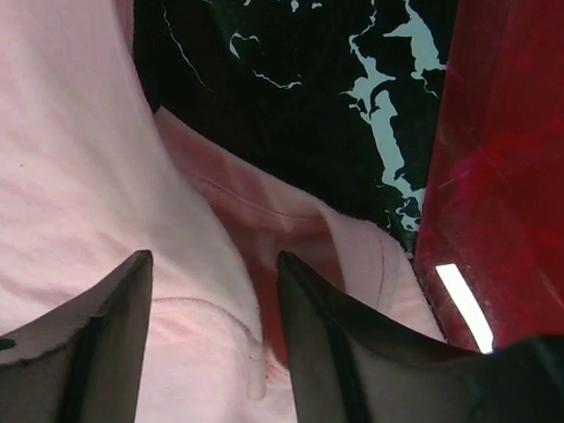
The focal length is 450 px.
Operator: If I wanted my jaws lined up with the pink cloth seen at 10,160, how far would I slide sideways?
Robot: Left 0.07 m
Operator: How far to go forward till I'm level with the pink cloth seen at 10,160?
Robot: 0.03 m
